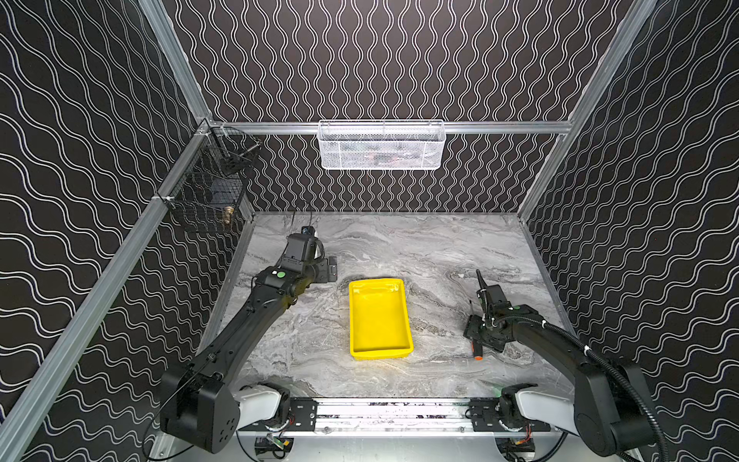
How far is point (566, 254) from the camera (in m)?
0.99
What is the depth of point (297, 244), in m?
0.61
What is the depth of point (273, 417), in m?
0.64
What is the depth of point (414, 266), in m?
1.06
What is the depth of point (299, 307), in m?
0.96
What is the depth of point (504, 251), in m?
1.11
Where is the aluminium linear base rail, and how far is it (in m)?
(334, 417), 0.768 m
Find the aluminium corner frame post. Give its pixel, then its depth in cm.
(549, 171), 106.7 cm
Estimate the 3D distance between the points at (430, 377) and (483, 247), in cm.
54.4
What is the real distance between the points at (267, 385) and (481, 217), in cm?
100.4
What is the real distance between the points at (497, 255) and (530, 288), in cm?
16.7
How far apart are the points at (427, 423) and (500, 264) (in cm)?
61.1
